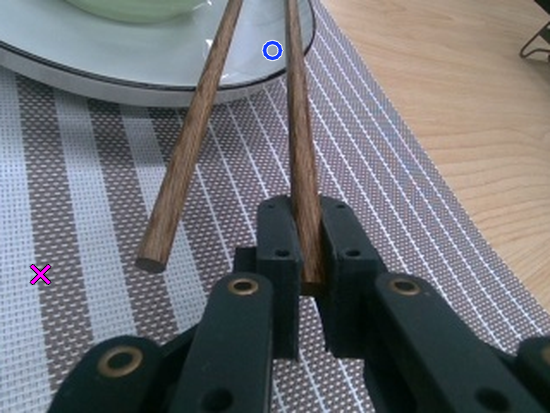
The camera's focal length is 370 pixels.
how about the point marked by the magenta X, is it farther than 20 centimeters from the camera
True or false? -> false
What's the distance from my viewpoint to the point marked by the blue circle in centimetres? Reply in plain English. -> Judging by eye, the point marked by the blue circle is 18.6 centimeters from the camera.
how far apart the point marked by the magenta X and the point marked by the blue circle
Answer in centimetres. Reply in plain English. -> The straight-line distance between the point marked by the magenta X and the point marked by the blue circle is 14.3 centimeters.
